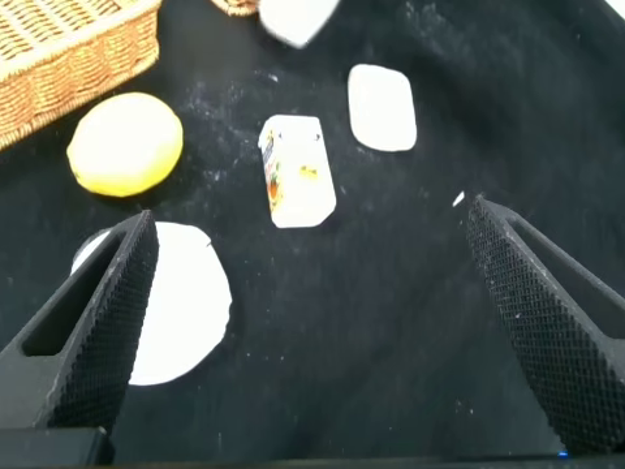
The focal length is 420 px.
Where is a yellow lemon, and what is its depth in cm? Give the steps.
Location: (125, 145)
Endpoints: (73, 171), (179, 118)
Apparent span = √((179 - 73)² + (171 - 118)²) = 119 px
Actual span ≈ 7.9 cm
Depth = focal length · actual span / apparent span = 420 · 7.9 / 119 = 27.9 cm
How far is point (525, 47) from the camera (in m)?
0.522
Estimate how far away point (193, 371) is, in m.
0.281
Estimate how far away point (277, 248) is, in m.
0.332
